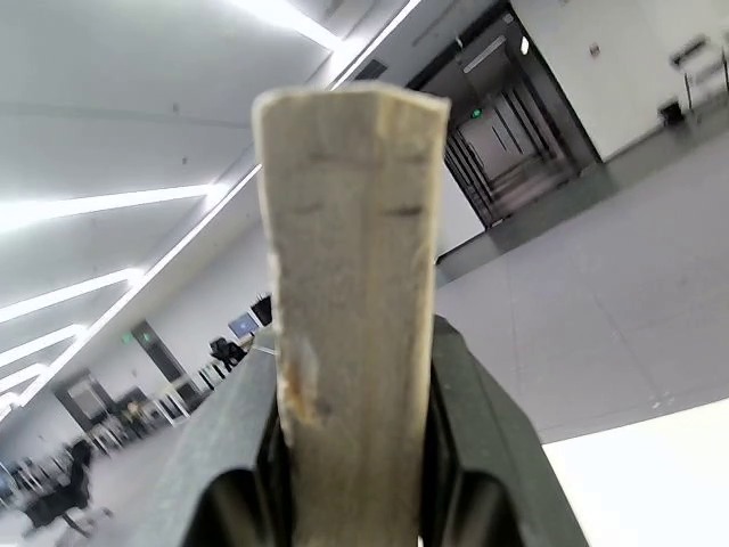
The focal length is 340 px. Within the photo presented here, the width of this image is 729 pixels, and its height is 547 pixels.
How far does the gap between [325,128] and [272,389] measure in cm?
4.5

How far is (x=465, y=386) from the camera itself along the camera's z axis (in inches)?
2.44

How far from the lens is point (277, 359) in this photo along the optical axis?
6.0cm

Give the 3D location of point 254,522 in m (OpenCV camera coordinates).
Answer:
(-0.017, 0.036, 0.054)

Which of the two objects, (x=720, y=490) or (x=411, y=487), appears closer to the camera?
(x=411, y=487)

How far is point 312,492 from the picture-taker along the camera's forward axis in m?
0.061

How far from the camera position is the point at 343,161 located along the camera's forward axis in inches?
2.18

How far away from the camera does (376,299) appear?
0.189 feet

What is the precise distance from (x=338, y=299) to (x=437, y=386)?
24 millimetres

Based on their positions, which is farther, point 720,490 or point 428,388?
point 720,490

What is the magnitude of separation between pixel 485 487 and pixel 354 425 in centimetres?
2.2

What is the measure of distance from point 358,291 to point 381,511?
0.039m

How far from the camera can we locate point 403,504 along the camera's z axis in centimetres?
6.2

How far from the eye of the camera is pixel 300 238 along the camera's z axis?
2.25 inches

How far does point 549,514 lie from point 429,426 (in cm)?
2.1

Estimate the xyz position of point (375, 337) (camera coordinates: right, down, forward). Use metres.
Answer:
(0.002, 0.007, 0.058)

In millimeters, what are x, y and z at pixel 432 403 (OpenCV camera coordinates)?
(12, 20, 61)

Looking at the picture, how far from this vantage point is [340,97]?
53 millimetres

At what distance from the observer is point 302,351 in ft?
0.189

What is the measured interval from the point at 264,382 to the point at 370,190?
0.039m
